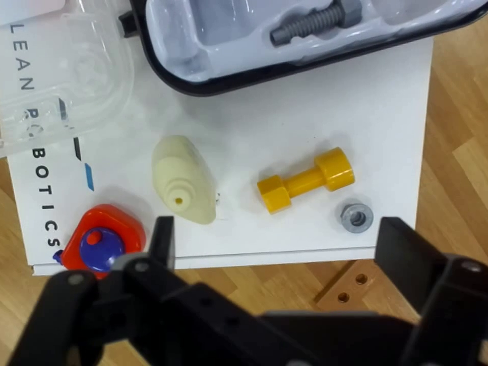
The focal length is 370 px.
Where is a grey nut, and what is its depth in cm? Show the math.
Location: (358, 212)
Edge pixels: (340, 218), (372, 218)
Apparent size = 372 - 340 = 32 px
Actual size ≈ 2.5 cm
Depth = focal length · actual size / apparent size = 370 · 2.5 / 32 = 28.9 cm
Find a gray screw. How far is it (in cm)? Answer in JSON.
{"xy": [342, 14], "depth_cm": 21.4}
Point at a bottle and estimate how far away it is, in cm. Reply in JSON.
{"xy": [184, 186], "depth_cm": 20.6}
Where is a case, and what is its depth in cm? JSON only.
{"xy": [211, 51], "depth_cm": 21.9}
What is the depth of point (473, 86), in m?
0.38
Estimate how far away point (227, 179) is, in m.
0.29
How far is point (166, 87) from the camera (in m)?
0.27
